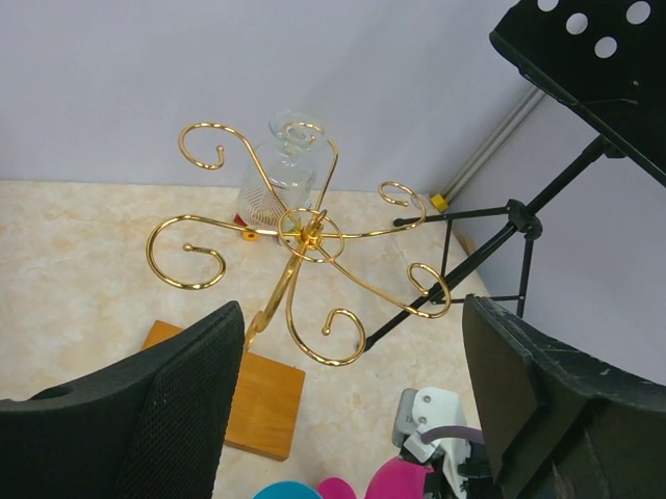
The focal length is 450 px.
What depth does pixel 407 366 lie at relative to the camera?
0.745 meters

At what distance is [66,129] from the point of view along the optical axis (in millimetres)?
623

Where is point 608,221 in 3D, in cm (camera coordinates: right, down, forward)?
(51.5, -5.2, 80.8)

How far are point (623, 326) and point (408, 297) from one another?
1.320ft

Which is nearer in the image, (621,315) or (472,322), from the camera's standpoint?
(472,322)

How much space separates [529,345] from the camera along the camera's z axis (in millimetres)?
98

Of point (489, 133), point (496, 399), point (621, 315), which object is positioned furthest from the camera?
point (489, 133)

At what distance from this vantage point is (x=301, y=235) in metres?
0.372

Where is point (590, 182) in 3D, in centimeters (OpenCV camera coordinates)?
(49.6, -12.9, 83.4)

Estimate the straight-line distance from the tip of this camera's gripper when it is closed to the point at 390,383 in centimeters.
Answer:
60.0

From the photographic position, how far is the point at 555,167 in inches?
35.17

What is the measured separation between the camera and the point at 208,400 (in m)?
0.111

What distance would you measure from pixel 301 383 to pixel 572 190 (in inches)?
25.48

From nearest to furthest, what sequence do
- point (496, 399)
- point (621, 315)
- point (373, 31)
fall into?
point (496, 399) → point (373, 31) → point (621, 315)

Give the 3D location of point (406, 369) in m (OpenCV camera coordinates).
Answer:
(0.122, 0.199, 0.741)

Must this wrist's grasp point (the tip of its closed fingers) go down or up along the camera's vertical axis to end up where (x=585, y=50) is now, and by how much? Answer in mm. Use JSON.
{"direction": "up", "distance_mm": 252}

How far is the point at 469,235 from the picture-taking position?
42.86 inches

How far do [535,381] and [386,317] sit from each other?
715mm

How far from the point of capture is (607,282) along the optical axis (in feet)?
2.682

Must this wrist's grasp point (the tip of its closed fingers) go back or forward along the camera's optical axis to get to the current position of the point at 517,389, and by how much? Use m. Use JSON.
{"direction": "back", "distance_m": 0.052}

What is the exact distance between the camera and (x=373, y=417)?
65.9 centimetres

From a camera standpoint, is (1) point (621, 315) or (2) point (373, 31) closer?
(2) point (373, 31)

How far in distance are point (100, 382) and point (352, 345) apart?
25.87 inches

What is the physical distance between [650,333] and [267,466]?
684mm

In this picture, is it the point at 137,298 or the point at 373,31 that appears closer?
the point at 137,298

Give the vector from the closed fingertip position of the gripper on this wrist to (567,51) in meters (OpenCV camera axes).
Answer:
(0.268, -0.253, 0.362)

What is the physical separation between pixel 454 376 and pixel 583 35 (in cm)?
55.1
